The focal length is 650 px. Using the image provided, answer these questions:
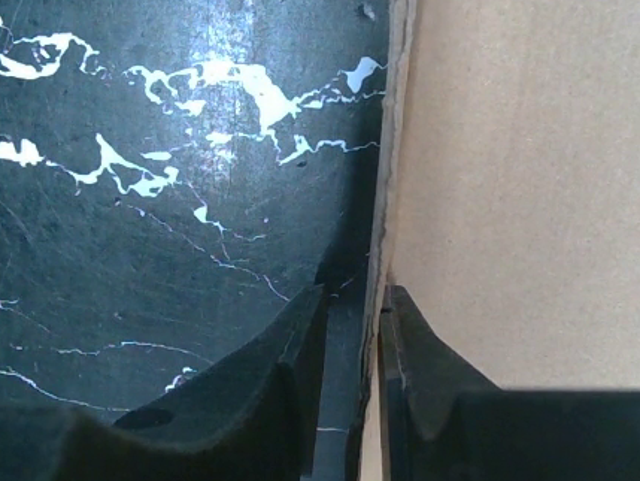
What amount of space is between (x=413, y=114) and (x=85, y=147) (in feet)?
0.24

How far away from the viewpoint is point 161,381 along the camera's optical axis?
170 millimetres

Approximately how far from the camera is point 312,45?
0.14 meters

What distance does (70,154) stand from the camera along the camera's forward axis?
5.90 inches

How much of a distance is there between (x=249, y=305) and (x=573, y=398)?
0.13 meters

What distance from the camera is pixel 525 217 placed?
14.1 centimetres

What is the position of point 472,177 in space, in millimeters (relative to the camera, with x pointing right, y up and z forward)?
(33, 14, 139)

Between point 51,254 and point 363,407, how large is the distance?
0.08m

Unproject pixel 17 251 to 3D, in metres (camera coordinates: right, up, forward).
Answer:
(-0.072, -0.003, 0.161)

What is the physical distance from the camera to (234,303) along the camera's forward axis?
0.16 metres

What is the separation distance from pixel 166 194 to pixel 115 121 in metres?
0.02

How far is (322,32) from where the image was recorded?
13.3cm

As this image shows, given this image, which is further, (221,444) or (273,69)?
(273,69)

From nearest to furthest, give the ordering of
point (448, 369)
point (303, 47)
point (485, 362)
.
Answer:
point (448, 369)
point (303, 47)
point (485, 362)

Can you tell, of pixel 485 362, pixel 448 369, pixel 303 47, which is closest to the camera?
pixel 448 369

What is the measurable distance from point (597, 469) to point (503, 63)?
0.11m

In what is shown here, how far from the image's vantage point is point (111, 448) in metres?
0.04

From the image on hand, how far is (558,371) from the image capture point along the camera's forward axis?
0.506 feet

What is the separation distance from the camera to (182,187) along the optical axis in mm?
150

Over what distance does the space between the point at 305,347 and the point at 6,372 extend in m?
0.10

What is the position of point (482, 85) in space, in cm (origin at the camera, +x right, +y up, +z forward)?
(3.4, 3.2, 13.1)

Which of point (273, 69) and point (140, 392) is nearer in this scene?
point (273, 69)

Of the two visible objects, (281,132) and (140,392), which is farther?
(140,392)
